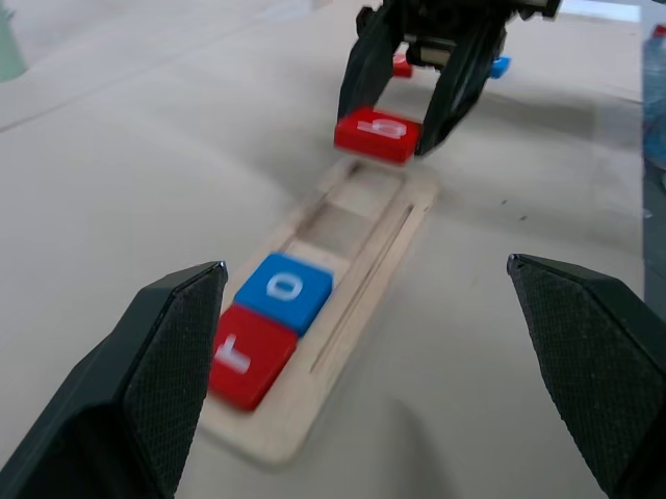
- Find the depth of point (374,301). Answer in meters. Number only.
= 0.175
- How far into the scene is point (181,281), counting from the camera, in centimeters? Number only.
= 8.1
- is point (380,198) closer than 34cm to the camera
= yes
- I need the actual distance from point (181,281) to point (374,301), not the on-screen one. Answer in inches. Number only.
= 4.2
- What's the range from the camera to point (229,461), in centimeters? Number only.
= 12.8
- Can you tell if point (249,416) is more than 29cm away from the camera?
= no
